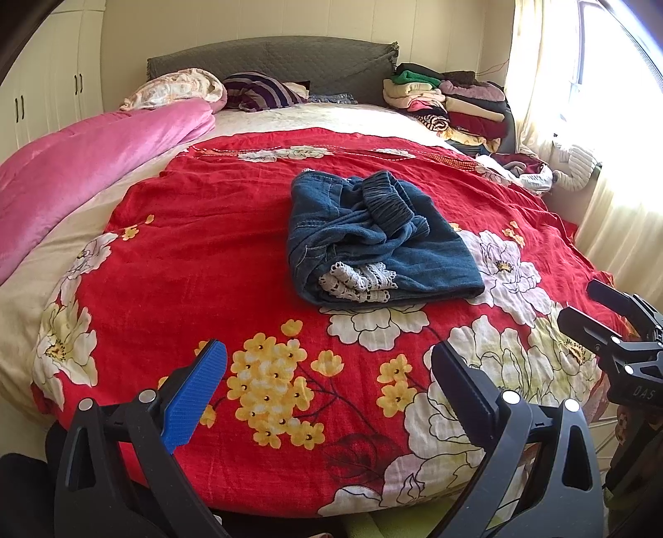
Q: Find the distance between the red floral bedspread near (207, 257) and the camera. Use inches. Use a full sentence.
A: Seen from the camera, the red floral bedspread near (207, 257) lies at a depth of 9.8 in.
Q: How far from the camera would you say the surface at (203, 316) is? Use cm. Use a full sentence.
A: Along the camera's viewing axis, the surface at (203, 316) is 19.7 cm out.
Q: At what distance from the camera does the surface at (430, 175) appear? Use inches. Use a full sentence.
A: The depth of the surface at (430, 175) is 18.8 in.
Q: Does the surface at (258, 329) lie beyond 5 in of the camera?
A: yes
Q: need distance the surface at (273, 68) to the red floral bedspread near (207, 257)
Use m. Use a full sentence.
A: The straight-line distance between the surface at (273, 68) and the red floral bedspread near (207, 257) is 2.064 m.
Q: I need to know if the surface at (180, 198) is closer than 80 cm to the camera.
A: yes
